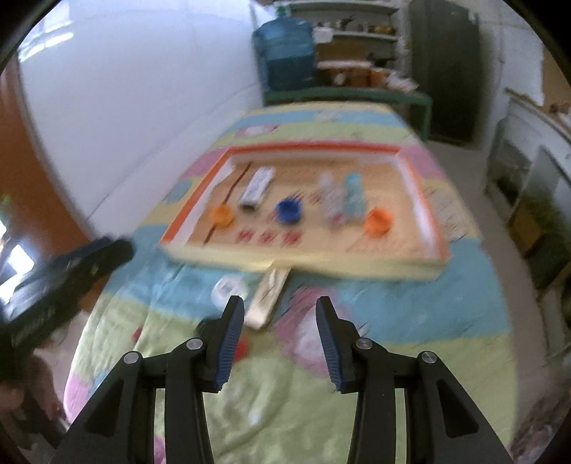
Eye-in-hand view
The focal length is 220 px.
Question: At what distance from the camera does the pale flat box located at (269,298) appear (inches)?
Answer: 7.1 in

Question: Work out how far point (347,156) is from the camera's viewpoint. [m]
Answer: 0.329 m

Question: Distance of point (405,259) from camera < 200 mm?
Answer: Yes

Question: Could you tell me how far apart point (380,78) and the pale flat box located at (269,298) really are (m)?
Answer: 1.114 m

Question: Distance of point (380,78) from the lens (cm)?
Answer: 74.7 cm

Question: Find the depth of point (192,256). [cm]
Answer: 22.9 cm

